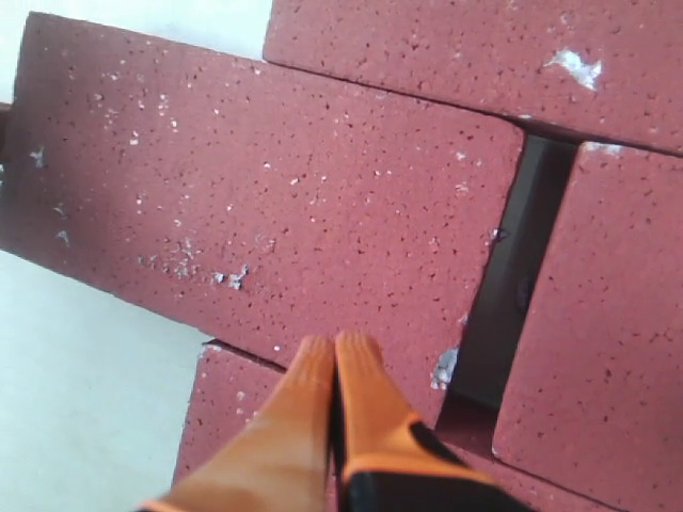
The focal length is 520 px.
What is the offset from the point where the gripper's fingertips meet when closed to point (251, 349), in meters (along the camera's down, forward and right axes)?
(0.018, 0.106, -0.038)

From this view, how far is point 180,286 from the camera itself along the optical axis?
23.6 cm

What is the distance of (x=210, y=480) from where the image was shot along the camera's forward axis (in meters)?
0.064

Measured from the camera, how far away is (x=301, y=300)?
217mm

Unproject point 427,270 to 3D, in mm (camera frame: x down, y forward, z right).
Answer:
(14, 199, 33)

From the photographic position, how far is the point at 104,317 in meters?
0.313

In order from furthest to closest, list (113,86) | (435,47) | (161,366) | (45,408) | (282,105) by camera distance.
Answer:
(45,408)
(161,366)
(113,86)
(282,105)
(435,47)

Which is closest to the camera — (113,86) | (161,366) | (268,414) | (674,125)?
(268,414)

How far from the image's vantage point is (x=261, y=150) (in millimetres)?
218

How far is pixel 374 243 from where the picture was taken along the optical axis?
0.205 meters

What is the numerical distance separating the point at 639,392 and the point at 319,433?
0.475ft

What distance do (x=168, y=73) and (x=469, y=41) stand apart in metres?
0.128

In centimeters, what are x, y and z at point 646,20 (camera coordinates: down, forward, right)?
(-6.8, 17.0, 9.8)

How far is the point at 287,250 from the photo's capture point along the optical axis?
21.7 centimetres

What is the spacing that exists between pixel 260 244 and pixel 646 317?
14.4 centimetres

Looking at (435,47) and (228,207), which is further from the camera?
(228,207)

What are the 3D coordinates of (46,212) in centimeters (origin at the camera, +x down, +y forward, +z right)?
(-1.0, 25.8, -14.3)

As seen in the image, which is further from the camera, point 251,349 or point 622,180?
point 251,349

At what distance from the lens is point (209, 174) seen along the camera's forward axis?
22.7 cm

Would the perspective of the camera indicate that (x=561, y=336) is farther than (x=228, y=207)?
No

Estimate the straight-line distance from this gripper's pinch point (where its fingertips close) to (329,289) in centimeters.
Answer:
9.3

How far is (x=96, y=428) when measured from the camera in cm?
32.2

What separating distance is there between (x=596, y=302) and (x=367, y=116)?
10.5 centimetres

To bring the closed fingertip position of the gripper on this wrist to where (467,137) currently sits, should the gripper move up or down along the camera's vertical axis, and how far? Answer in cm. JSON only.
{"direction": "up", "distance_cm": 6.7}

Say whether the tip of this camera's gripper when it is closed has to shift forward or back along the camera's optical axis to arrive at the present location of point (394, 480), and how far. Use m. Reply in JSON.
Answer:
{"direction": "back", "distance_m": 0.055}

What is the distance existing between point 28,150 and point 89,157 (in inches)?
1.48

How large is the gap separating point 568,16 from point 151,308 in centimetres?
20.5
